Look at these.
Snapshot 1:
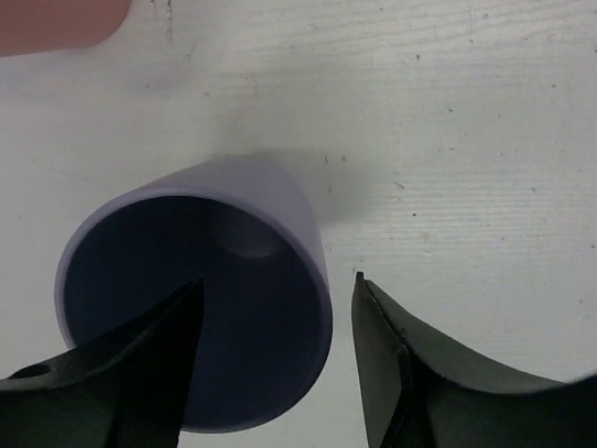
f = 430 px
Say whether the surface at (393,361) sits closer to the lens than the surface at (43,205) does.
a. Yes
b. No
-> a. Yes
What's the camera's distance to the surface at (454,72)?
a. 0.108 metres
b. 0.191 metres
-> b. 0.191 metres
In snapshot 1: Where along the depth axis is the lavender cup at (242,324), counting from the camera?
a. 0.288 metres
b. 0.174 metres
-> b. 0.174 metres
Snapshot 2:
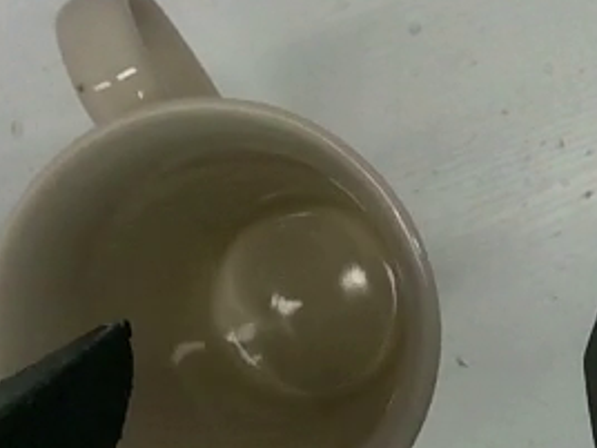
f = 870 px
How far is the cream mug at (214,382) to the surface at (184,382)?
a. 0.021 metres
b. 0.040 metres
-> a. 0.021 metres
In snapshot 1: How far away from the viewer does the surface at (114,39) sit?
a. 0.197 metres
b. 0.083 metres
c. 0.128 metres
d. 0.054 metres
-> a. 0.197 metres
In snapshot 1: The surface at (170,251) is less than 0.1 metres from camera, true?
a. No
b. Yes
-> a. No
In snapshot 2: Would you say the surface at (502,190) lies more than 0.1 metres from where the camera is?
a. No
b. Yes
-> b. Yes
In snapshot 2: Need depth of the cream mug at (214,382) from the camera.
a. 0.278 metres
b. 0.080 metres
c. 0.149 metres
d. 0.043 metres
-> a. 0.278 metres
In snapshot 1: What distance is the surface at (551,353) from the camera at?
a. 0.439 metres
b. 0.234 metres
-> b. 0.234 metres
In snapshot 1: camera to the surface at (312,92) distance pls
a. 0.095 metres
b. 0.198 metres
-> b. 0.198 metres
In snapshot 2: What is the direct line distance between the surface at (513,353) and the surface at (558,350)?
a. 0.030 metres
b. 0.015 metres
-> b. 0.015 metres
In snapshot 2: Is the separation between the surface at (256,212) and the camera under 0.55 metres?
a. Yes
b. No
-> a. Yes
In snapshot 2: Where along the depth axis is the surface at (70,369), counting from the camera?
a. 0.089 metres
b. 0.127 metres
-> b. 0.127 metres
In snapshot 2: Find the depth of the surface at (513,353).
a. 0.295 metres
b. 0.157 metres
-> a. 0.295 metres
